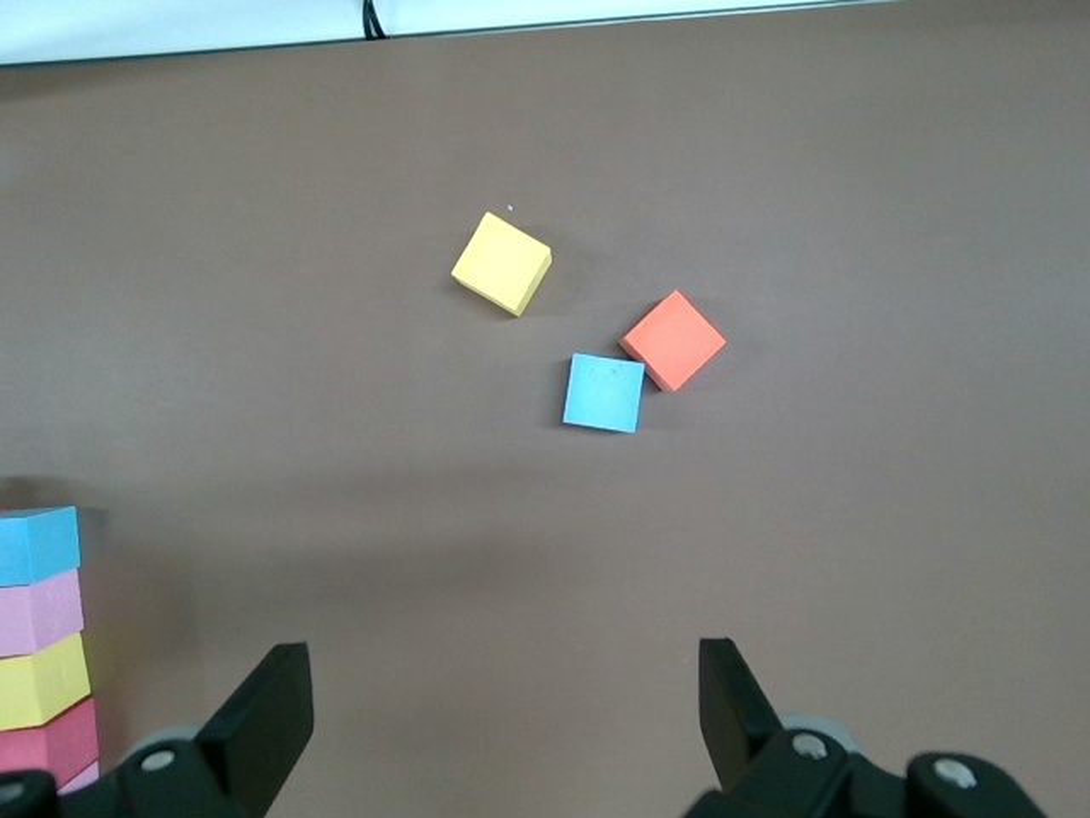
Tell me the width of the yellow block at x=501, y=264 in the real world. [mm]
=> 65 millimeters
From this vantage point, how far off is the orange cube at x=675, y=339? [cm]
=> 55 centimeters
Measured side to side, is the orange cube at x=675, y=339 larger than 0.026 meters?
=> yes
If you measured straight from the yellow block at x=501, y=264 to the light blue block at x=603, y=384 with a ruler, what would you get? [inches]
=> 5 inches
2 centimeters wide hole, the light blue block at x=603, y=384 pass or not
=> no
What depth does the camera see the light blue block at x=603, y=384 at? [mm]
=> 551 millimeters
